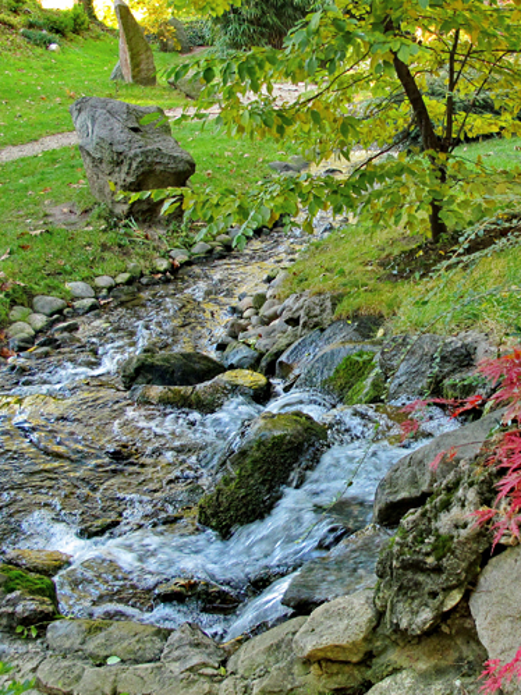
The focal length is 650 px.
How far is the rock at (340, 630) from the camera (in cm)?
259.2
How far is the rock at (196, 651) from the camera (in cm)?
306.6
